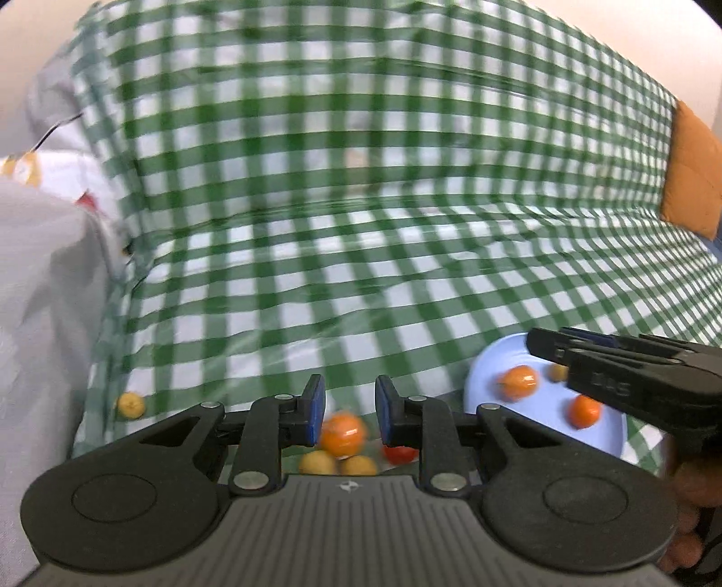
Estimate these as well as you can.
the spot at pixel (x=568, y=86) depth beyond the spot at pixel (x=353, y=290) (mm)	68
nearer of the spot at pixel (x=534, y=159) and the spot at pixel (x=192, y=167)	spot at pixel (x=192, y=167)
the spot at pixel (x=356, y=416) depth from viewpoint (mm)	296
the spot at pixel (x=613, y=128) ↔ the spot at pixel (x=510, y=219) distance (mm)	433
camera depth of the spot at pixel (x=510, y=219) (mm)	535
